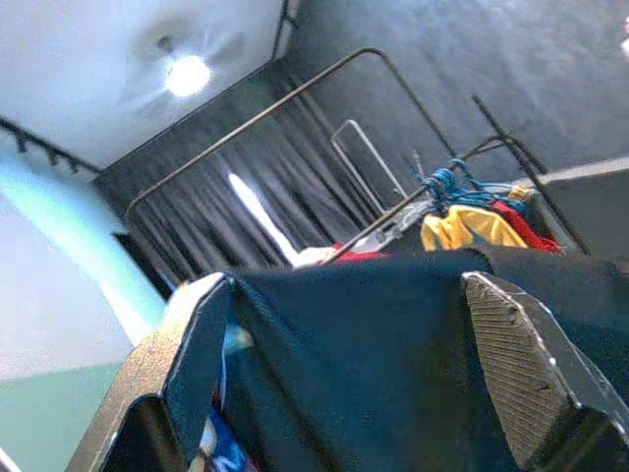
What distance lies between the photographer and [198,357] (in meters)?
0.080

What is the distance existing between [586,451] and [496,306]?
3.2 centimetres

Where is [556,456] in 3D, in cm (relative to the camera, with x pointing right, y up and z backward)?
(4.5, -4.1, -7.3)

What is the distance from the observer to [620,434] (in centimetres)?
6.0

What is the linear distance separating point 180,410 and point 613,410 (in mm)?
72

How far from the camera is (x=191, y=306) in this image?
0.086 m

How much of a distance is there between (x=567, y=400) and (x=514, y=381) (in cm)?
1.6

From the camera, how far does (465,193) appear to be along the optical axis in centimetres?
104.8

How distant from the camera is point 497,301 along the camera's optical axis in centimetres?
9.1

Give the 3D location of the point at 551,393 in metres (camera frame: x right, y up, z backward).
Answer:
(0.041, -0.028, -0.069)

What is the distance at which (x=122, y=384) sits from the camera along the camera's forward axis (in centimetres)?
6.8

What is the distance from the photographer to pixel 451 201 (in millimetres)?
1054

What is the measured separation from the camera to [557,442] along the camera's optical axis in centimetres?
6.9

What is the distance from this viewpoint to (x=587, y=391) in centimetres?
6.5

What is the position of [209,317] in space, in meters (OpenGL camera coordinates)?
(-0.023, -0.018, -0.088)

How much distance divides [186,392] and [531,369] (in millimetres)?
65
